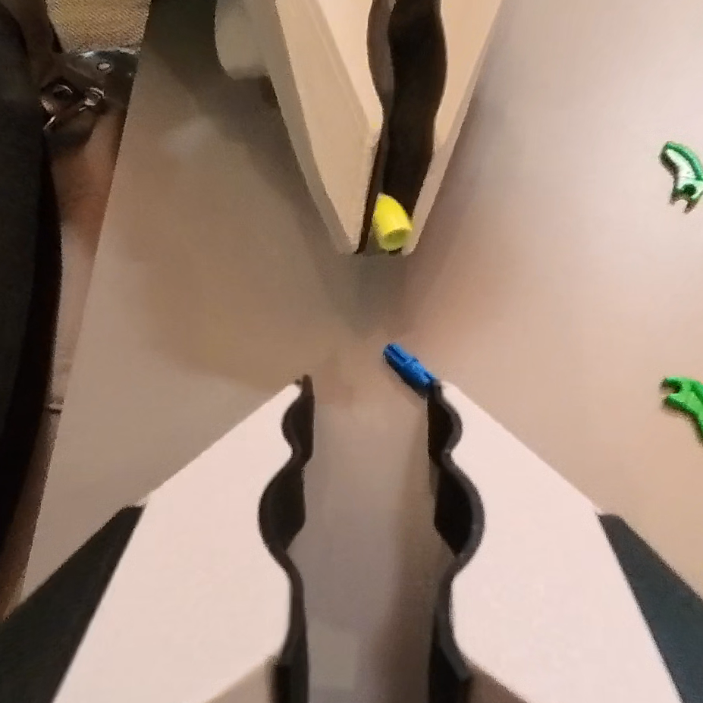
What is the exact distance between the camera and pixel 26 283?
0.18 m

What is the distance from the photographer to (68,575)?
0.08 m

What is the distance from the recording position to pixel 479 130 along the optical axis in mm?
187

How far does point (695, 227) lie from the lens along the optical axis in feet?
0.53

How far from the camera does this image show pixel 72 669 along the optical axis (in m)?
0.07

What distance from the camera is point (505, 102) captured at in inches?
7.44

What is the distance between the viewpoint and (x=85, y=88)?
22.9 cm

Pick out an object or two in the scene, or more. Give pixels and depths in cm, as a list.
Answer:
- blue pin (408, 365): 15.6 cm
